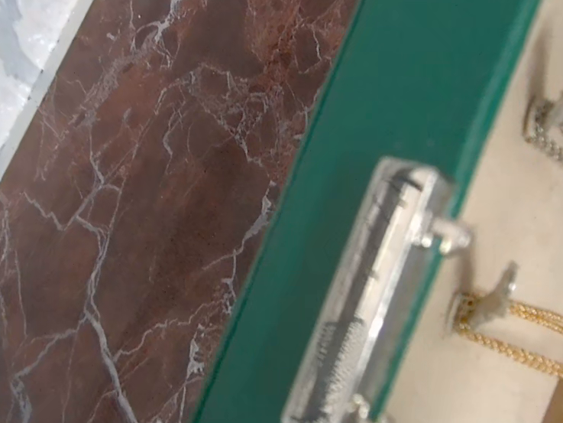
Prompt: Find the distance between pixel [204, 414] and the camera. In cm, please.
Response: 8 cm.

Prompt: Find the distance between pixel [428, 351] and the camera. In cm, please.
Response: 10 cm.

Prompt: Find the distance between the lid @ [410, 27] and the camera. In cm, please.
Response: 7 cm.

Prompt: Find the distance between pixel [271, 102] and the camera. In cm, please.
Response: 31 cm.

Prompt: Find the distance between pixel [86, 125] and the camera. In cm, please.
Response: 37 cm.

Prompt: Find the distance between pixel [545, 388] and the camera. In cm, please.
Response: 15 cm.

Prompt: Estimate depth: pixel [286, 328]. In cm, please.
Response: 7 cm.

